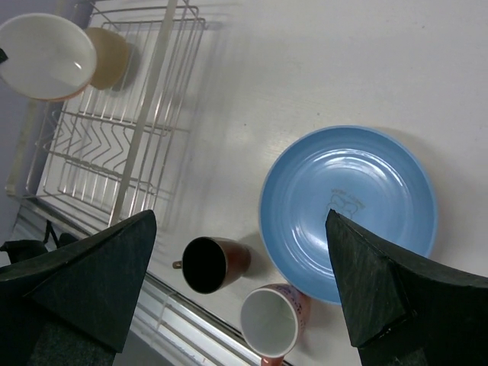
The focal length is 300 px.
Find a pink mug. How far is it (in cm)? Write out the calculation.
Position in the image: (275, 310)
Edge pixels: (252, 348), (293, 287)
Span in pixels = √((293 - 252)² + (348 - 287)²) = 73 px
Real span ≈ 7.7 cm
Depth = focal length · real span / span in pixels = 300 · 7.7 / 73 = 31.6 cm
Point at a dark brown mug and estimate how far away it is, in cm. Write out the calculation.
Position in the image: (212, 262)
Edge pixels: (189, 285), (233, 241)
Span in pixels = √((233 - 189)² + (285 - 241)²) = 62 px
Real span ≈ 7.6 cm
Depth = focal length · real span / span in pixels = 300 · 7.6 / 62 = 36.8 cm
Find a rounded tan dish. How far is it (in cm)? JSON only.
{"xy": [110, 46], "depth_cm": 54.2}
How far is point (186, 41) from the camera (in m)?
0.535
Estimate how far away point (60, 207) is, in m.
0.653
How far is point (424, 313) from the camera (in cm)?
6.5
